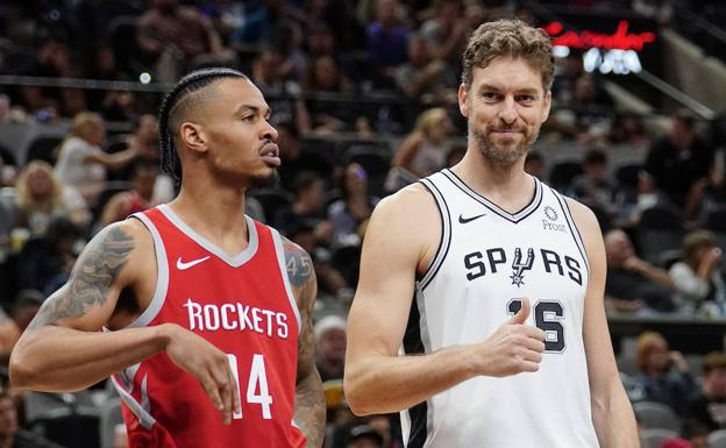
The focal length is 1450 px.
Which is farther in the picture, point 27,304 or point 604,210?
point 604,210

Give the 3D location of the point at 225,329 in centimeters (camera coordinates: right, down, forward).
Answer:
(-44, 34, 466)

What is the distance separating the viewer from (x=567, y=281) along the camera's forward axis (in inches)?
187

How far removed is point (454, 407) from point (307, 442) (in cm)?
58

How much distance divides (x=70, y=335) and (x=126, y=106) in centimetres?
1160

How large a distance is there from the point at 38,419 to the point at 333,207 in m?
4.59

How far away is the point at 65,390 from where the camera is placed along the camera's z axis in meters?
4.30

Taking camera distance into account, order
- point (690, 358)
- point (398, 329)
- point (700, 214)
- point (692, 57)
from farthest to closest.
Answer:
point (692, 57) → point (700, 214) → point (690, 358) → point (398, 329)

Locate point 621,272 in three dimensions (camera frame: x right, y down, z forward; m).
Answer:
(2.53, 0.48, 14.14)

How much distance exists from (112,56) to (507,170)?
11651 mm

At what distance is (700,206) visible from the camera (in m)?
16.7

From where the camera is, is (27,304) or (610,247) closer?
(27,304)

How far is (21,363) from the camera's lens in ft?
14.0

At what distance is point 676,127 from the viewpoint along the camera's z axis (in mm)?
16859

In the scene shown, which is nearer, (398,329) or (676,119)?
(398,329)

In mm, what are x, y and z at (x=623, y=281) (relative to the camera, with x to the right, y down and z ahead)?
(2534, 556, 14094)

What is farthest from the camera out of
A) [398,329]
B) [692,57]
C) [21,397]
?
[692,57]

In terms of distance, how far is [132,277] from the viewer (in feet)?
15.1

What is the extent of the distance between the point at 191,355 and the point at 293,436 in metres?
0.92

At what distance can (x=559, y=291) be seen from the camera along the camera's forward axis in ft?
15.5

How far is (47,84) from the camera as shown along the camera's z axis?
1510 centimetres

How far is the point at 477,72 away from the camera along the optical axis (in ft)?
15.8

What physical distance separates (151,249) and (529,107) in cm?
132
